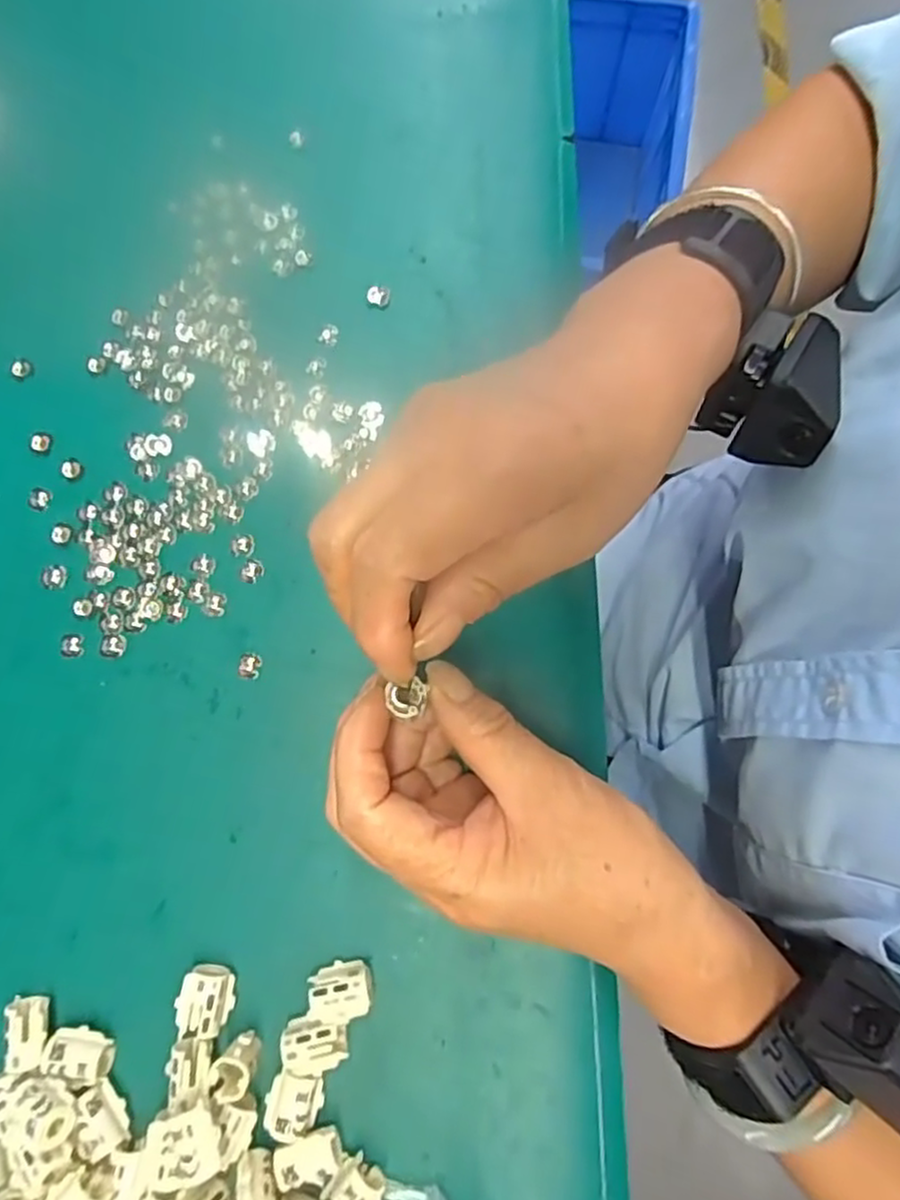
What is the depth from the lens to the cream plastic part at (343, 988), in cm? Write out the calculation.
Edge pixels: (339, 960), (339, 1025)
Real size across the line of sight ≈ 2.4 cm
Size in pixels = 1025 - 960 = 65 px
Focal length ≈ 720 px
Distance from the camera = focal length * real size / size in pixels = 720 * 2.4 / 65 = 26.6 cm
